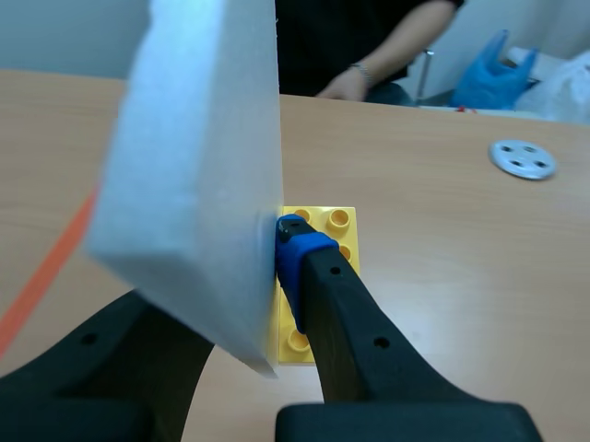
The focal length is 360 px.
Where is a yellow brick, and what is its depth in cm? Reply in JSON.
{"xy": [348, 236], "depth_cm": 15.7}
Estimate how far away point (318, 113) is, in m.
0.50
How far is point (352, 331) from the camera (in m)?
0.07
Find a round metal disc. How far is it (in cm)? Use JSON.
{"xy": [523, 158], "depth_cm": 45.2}
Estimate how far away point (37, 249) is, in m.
0.33
